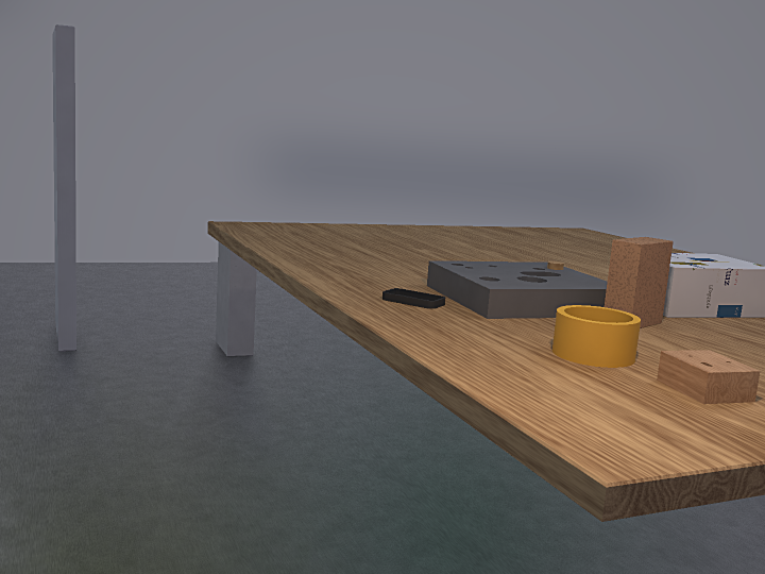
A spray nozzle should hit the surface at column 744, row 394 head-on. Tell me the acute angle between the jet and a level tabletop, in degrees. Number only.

0

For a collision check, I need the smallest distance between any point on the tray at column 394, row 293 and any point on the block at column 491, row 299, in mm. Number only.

25

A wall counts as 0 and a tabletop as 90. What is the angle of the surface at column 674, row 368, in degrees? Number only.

0

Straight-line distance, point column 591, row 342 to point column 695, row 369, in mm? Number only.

119

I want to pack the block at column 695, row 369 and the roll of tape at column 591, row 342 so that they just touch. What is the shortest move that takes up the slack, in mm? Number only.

47

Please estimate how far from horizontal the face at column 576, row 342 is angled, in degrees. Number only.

90

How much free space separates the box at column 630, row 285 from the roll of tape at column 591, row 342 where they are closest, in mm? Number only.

110

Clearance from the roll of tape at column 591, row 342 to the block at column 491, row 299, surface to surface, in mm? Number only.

128

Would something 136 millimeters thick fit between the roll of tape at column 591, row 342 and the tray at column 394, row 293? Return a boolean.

True

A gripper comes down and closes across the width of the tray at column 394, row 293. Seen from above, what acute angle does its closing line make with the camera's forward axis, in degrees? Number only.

30

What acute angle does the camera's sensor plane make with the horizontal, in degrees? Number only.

79

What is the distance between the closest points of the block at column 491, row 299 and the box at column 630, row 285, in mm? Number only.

6

